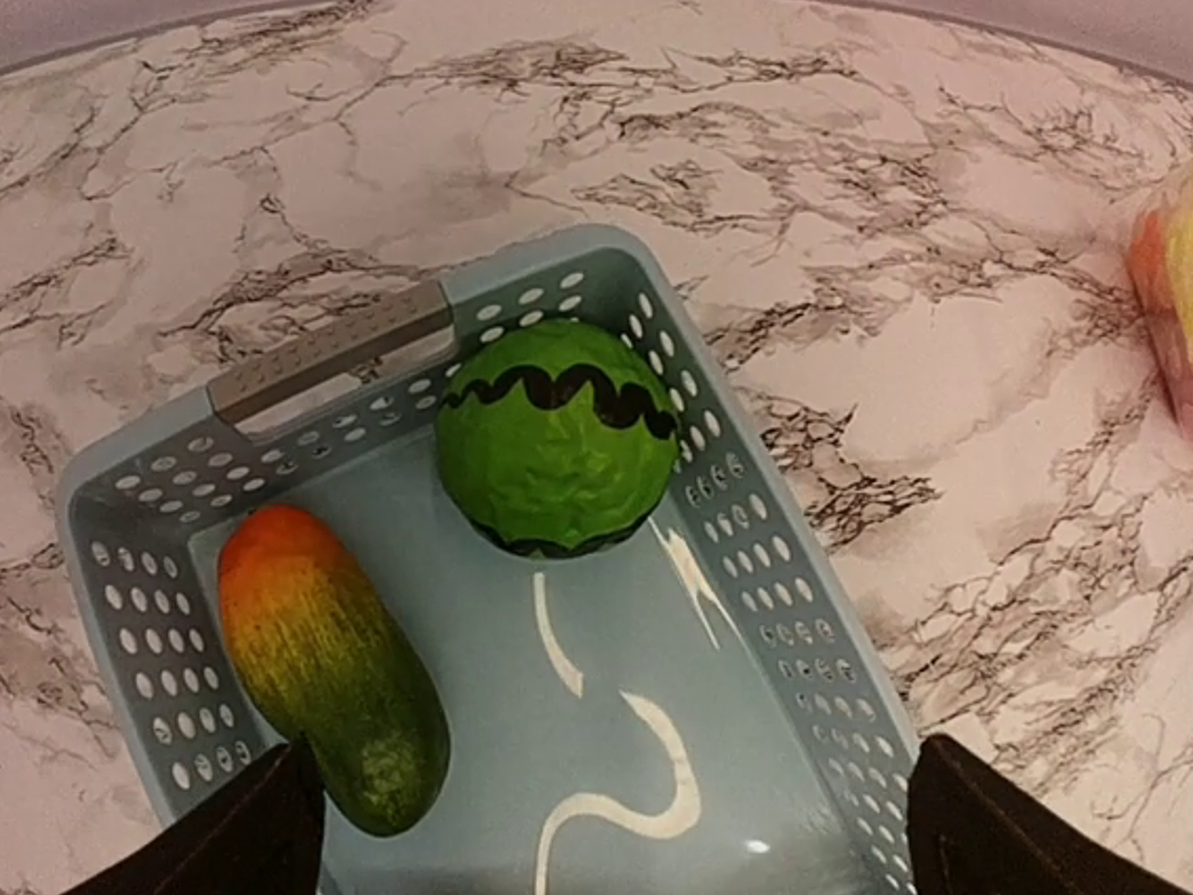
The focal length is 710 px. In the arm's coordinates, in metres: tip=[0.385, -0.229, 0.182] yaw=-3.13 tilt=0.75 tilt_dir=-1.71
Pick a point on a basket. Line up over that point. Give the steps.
Basket: pixel (684, 738)
Going straight down, the gripper lands at: (554, 699)
Error right in the picture ~ 0.050 m
Error up in the picture ~ -0.017 m
Picture right, in the arm's axes = (cos(yaw), sin(yaw)) = (cos(-3.13), sin(-3.13)) = (-1.000, -0.012)
Picture up, in the arm's axes = (-sin(yaw), cos(yaw)) = (0.012, -1.000)
Move = error right * picture right + error up * picture up = 0.050 * (-1.000, -0.012) + (-0.017) * (0.012, -1.000) = (-0.050, 0.016) m
New position = tip + move = (0.385, -0.229) + (-0.050, 0.016) = (0.335, -0.213) m
Distance to move = sqrt((-0.050)**2 + 0.016**2) = 0.052 m
Lined up to begin with (within 0.02 m)? 0.052 >= 0.02, so no
